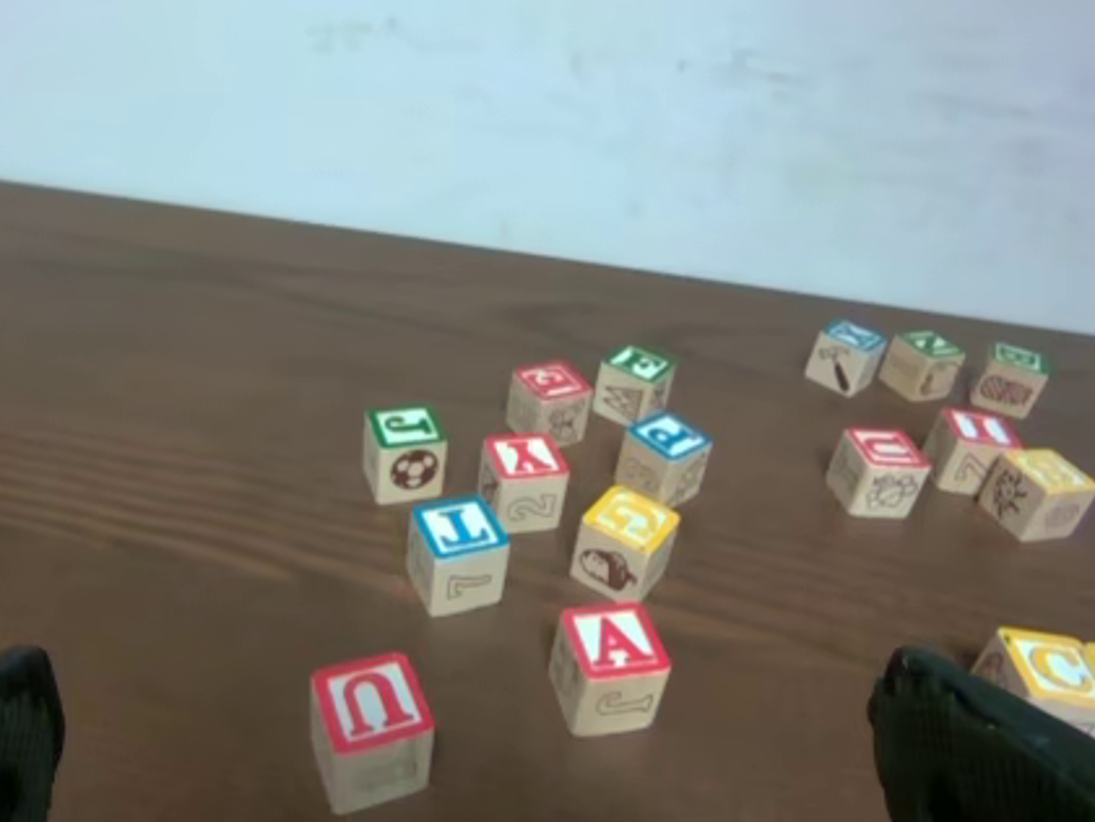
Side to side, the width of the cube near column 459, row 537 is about 39 millimetres.
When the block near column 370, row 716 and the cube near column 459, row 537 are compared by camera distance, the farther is the cube.
